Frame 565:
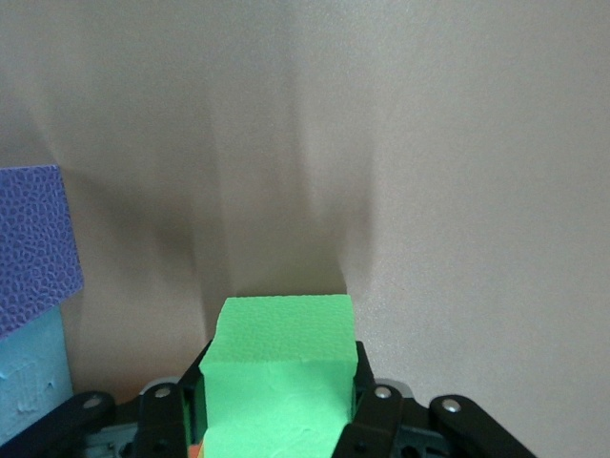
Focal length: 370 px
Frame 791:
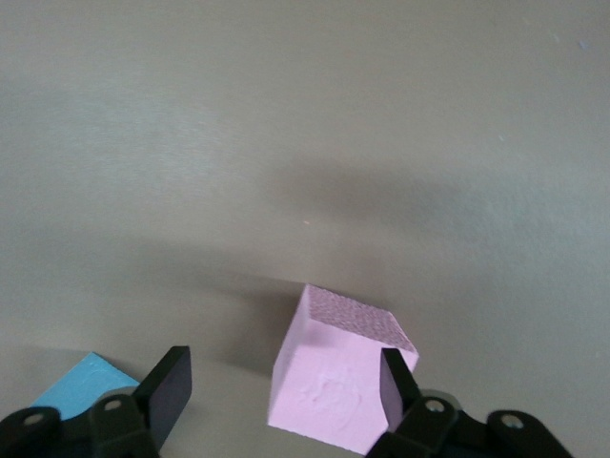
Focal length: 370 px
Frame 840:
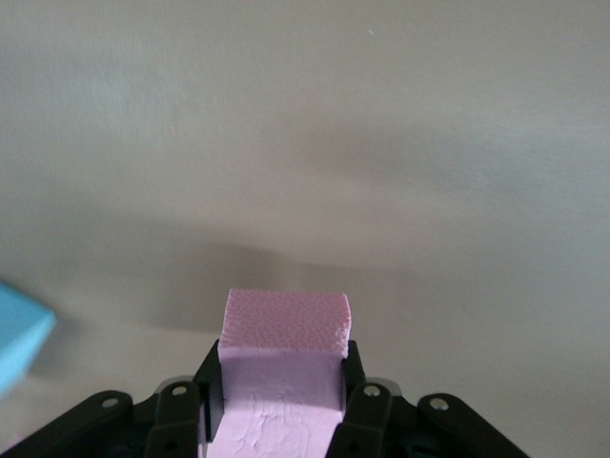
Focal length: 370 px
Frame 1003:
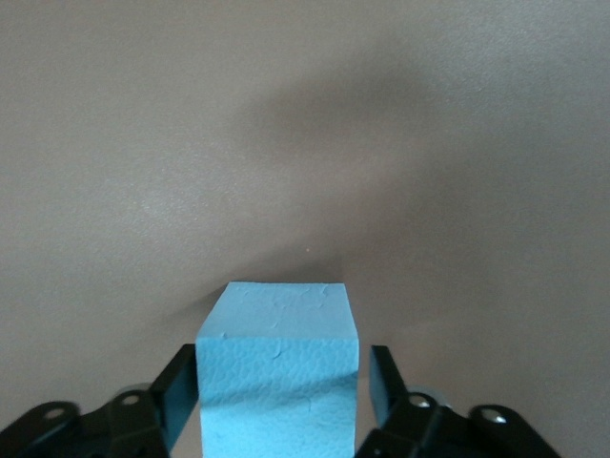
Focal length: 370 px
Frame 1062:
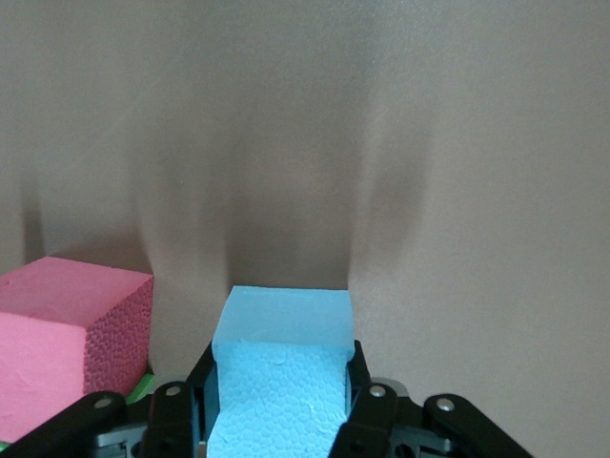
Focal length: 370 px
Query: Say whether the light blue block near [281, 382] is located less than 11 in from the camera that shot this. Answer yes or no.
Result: Yes
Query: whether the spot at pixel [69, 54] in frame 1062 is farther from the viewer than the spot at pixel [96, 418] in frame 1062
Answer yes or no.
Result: Yes
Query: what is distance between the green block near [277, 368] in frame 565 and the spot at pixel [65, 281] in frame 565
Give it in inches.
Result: 4.4 in
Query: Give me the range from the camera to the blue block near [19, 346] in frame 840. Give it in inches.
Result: 8.9 in
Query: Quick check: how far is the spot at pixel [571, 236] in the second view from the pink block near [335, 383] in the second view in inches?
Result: 7.2 in
